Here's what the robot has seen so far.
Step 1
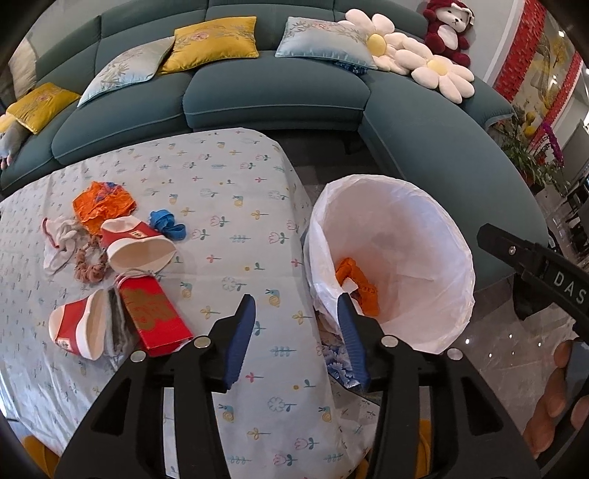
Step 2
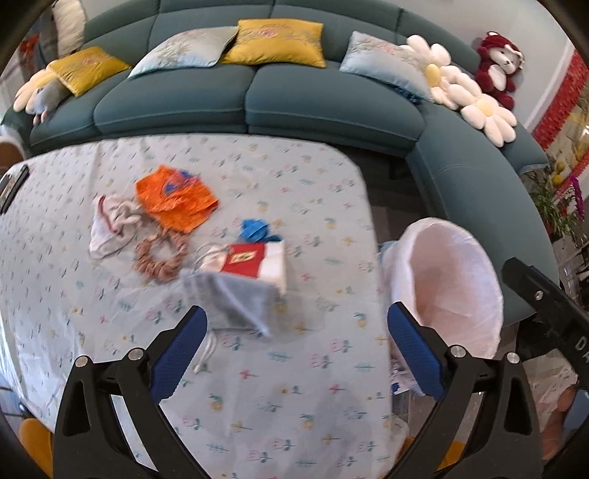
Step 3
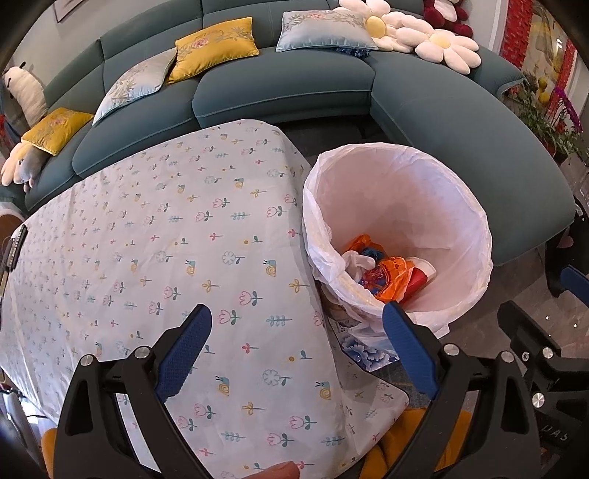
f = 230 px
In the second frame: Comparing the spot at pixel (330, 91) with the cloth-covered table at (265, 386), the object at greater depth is the spot at pixel (330, 91).
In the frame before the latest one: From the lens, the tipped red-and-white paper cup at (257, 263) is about 21.6 cm away.
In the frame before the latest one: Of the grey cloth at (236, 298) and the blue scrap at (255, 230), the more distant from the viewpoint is the blue scrap.
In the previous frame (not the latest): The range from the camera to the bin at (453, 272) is 37.2 cm.
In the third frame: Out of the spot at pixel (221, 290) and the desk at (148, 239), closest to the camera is the spot at pixel (221, 290).
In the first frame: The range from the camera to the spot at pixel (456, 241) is 28.2 cm.
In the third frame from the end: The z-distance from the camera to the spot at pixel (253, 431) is 15.8 cm.
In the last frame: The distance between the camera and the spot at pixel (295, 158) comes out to 38.9 cm.
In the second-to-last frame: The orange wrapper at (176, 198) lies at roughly 26.2 cm from the camera.
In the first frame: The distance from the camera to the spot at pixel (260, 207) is 29.1 cm.
